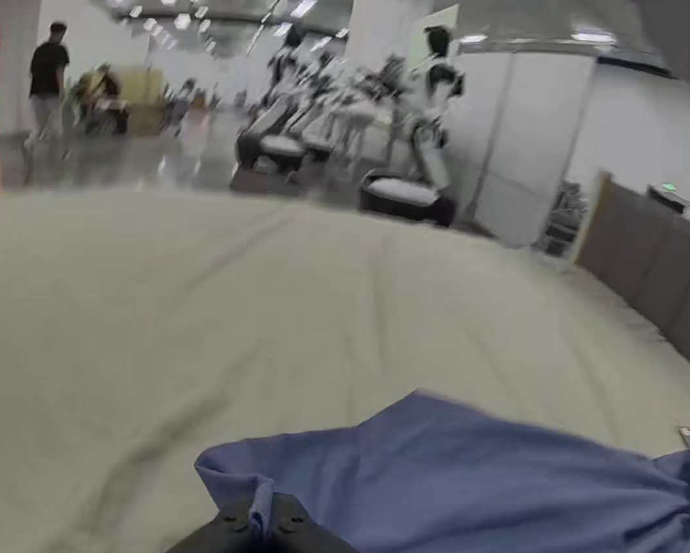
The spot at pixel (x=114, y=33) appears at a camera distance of 536.7 cm.
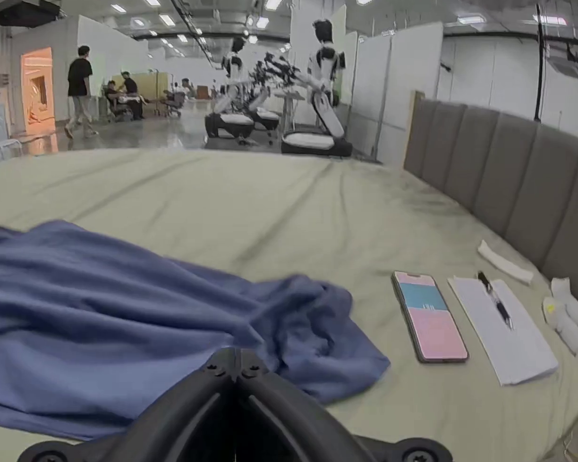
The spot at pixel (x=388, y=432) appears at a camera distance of 18.8 cm.
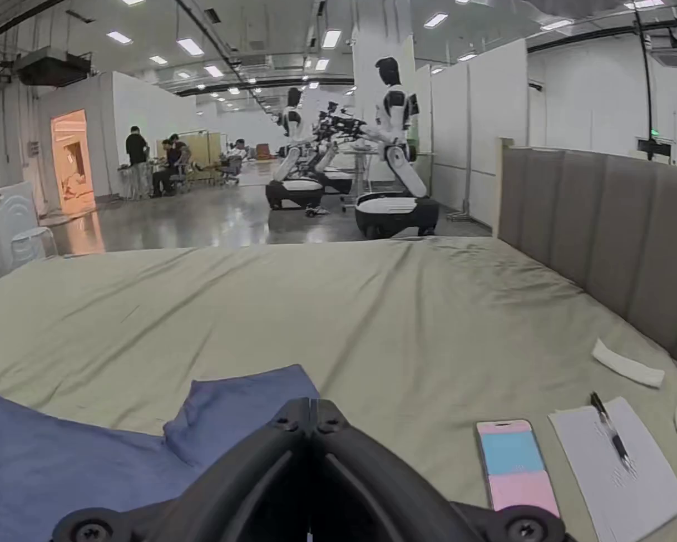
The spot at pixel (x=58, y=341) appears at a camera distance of 47.0 cm.
